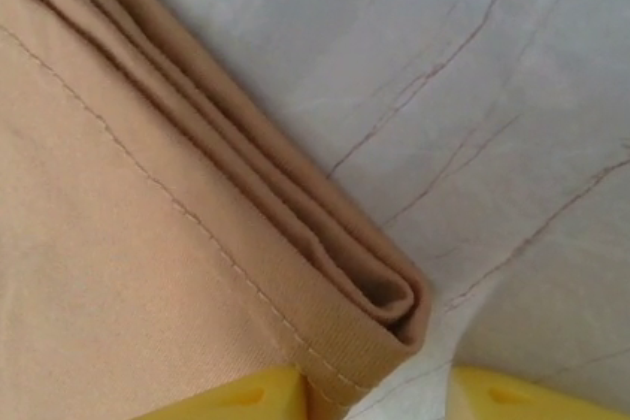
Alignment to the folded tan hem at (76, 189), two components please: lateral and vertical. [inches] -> left by 2 in / up by 1 in
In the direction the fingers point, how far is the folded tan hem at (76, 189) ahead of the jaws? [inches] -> 1 in
